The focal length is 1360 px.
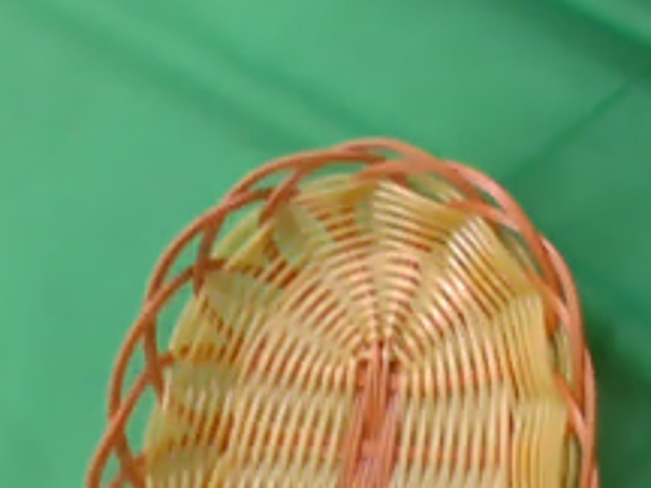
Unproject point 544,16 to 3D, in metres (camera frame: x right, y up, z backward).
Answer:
(0.067, 0.070, -0.416)

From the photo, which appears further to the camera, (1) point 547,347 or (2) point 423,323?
(2) point 423,323

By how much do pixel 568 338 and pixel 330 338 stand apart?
3.16 inches

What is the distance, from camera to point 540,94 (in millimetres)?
413

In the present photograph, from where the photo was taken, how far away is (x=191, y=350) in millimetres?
412

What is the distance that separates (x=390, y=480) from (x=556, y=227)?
9.1 cm

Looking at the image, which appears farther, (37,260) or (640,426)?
(37,260)

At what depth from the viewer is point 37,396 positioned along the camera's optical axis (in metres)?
0.451

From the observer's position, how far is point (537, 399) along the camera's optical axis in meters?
0.384

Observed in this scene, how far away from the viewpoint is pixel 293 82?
1.434 ft

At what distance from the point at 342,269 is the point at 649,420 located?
10.2 centimetres

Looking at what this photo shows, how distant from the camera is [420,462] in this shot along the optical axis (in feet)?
1.331

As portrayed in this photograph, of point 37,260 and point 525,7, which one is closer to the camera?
point 525,7

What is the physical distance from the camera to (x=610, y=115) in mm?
407

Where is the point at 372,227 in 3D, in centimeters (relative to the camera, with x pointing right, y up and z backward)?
(1.4, 0.5, -40.9)

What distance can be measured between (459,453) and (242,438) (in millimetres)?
68

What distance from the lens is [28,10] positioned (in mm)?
468

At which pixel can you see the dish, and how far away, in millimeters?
(351,447), 412 millimeters
